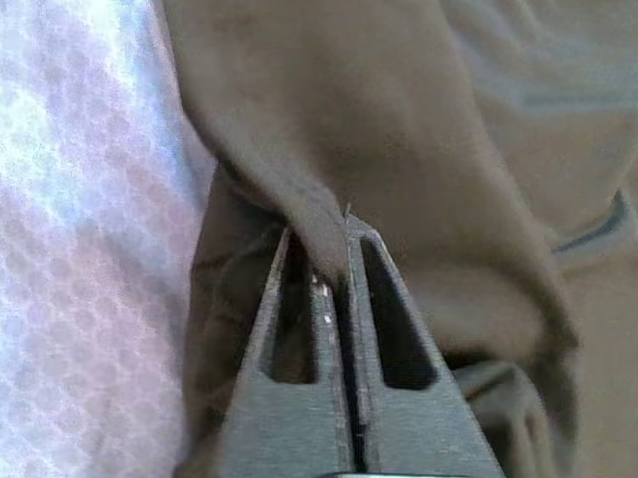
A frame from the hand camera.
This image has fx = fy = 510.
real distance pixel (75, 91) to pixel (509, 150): 15.1 cm.
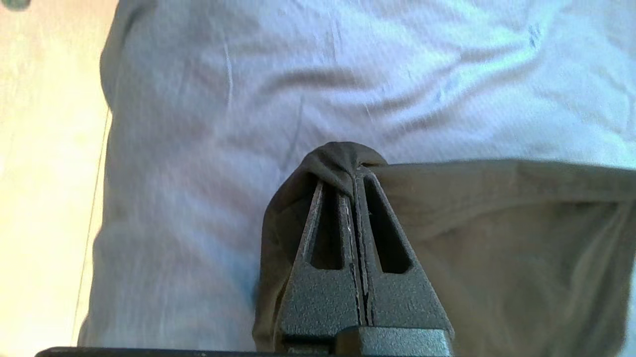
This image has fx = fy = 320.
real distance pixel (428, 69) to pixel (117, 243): 27.4 cm.
